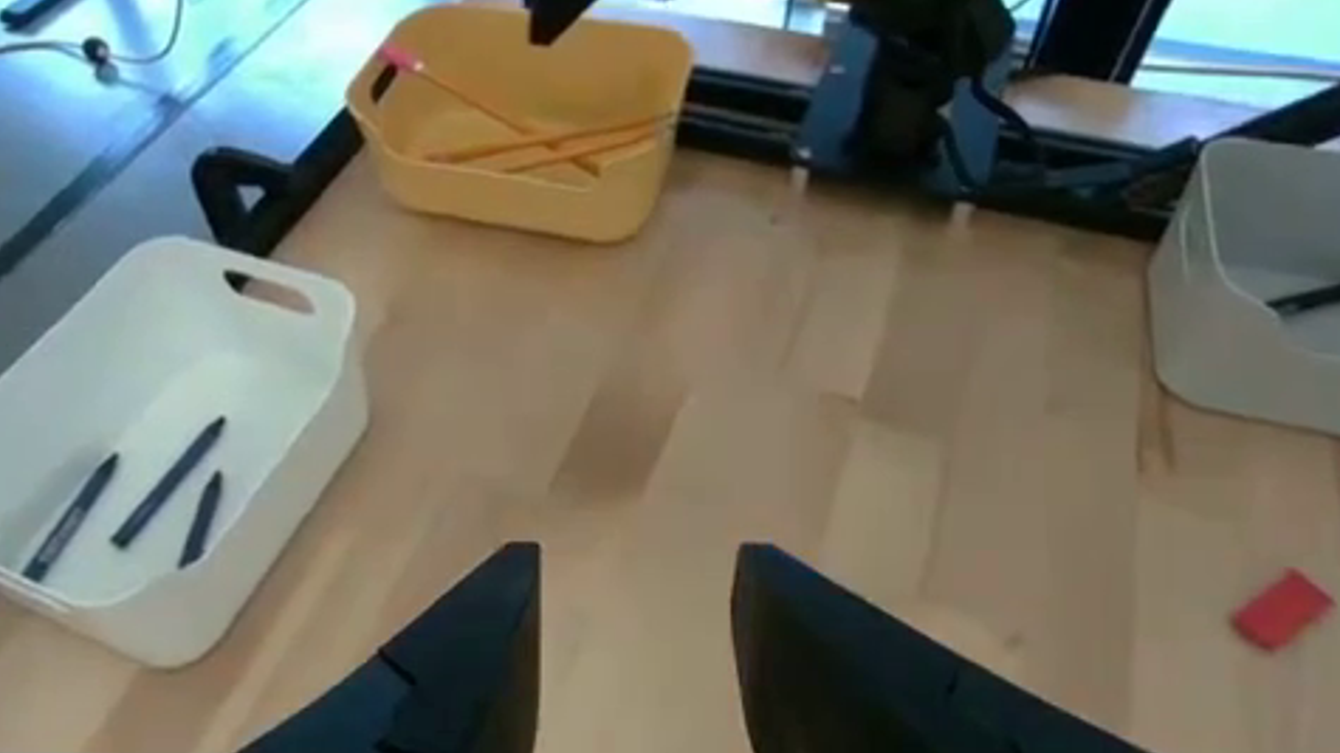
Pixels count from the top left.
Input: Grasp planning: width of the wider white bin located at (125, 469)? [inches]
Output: 6.2
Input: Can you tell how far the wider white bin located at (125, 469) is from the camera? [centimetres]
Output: 49.1
